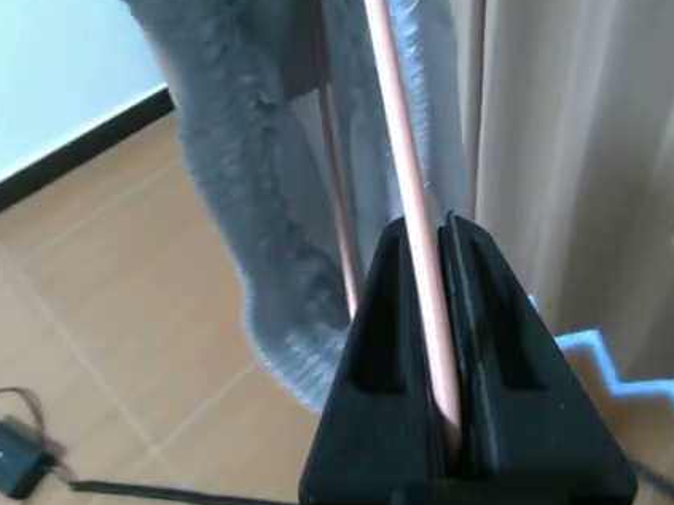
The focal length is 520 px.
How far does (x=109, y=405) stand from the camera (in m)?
1.369

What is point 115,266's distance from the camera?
1.667 meters

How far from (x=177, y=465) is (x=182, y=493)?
7.0 cm

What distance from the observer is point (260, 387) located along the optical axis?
4.278ft

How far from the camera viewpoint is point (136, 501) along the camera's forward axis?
1194mm

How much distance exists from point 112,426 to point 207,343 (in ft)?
0.962

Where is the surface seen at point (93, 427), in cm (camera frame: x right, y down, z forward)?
(-59.6, 43.3, 134.2)

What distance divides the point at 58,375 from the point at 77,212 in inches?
24.40

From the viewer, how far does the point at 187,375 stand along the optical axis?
137.3 centimetres

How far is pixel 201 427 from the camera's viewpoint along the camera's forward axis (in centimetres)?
127.3

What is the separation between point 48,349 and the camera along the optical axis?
152.7 centimetres

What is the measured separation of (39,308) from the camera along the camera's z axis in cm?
163.0

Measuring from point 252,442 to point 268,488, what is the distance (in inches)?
4.49

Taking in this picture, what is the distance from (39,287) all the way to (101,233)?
0.787 feet

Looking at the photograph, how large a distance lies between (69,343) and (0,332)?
0.806ft

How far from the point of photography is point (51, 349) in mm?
1524

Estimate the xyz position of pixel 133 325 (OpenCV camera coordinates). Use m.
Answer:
(-0.563, 0.205, 1.512)

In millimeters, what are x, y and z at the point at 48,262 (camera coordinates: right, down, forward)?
(-907, 30, 1741)
